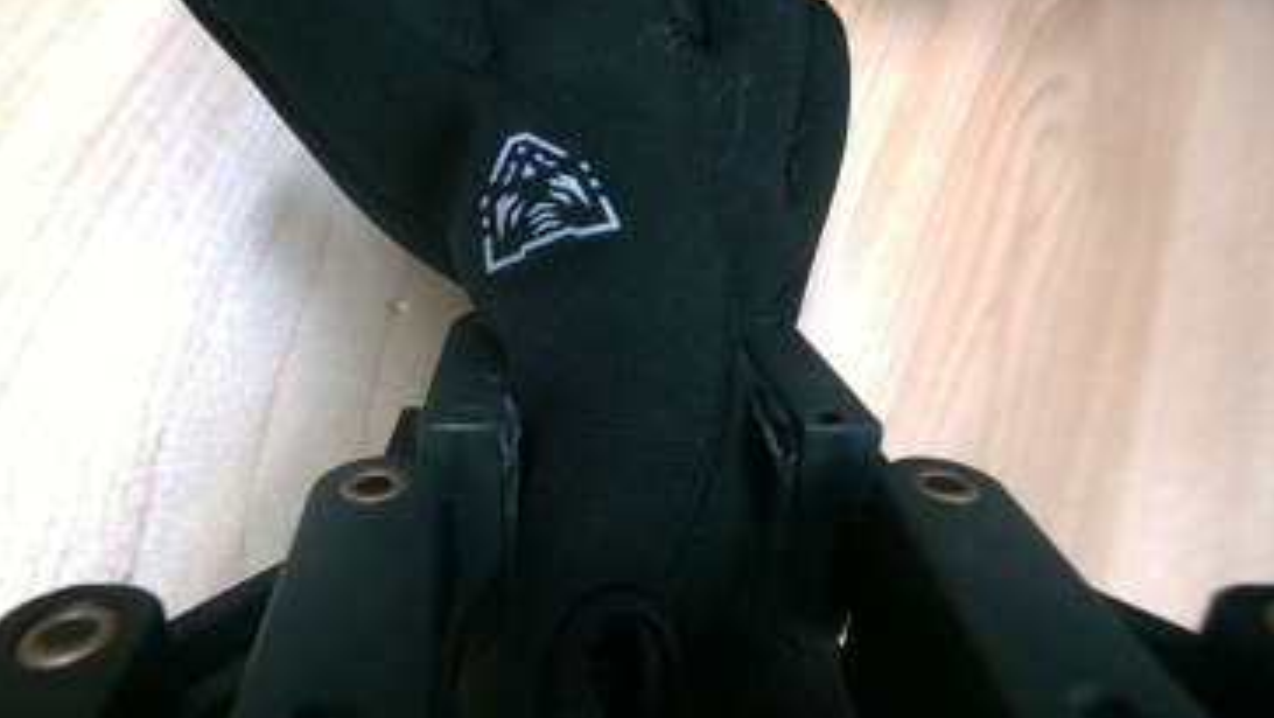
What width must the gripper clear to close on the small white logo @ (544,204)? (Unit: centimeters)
1.4 centimeters.
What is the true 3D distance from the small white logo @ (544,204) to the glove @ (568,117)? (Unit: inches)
0.5 inches.
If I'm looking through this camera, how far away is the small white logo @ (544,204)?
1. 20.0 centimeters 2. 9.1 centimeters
2
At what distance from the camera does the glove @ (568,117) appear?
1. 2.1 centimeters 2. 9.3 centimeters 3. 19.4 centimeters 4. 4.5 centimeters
2
